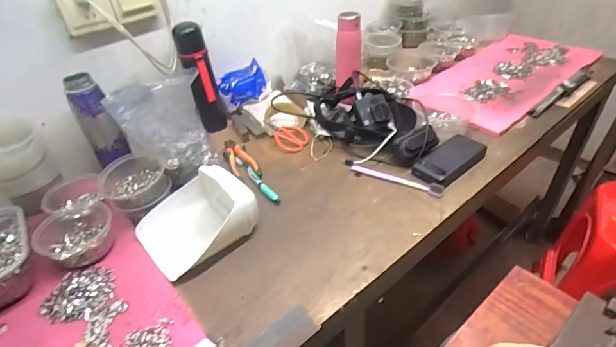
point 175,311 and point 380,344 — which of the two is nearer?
point 175,311

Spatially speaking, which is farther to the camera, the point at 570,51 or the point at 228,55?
the point at 570,51

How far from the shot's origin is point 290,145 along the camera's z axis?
2.667ft

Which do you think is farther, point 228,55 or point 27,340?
point 228,55

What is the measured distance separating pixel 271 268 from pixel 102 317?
24.7 cm

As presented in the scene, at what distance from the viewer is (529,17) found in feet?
5.282

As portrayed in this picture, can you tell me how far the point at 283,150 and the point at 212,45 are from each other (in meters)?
0.316

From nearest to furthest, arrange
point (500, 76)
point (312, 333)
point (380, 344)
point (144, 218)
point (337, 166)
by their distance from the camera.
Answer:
point (312, 333)
point (144, 218)
point (337, 166)
point (500, 76)
point (380, 344)

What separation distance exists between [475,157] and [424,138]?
0.358 ft

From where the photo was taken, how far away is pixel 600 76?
37.22 inches

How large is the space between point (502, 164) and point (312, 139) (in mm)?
393

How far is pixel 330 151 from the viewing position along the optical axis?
2.624 feet

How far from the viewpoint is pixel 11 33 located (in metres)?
0.881

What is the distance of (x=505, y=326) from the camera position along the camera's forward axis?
50.9cm

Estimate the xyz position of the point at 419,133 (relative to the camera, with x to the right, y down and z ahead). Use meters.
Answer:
(0.221, -0.080, 0.727)

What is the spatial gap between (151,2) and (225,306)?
0.624 metres

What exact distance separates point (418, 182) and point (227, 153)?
404mm

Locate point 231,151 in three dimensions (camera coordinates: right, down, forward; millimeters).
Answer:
(-168, -47, 804)

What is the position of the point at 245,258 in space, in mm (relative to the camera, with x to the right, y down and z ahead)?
(-102, 138, 599)

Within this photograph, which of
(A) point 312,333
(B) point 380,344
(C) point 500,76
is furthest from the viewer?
(B) point 380,344

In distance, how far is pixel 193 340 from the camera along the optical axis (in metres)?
0.481

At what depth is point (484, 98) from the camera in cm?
88.7

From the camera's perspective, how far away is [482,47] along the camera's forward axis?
115.8 centimetres
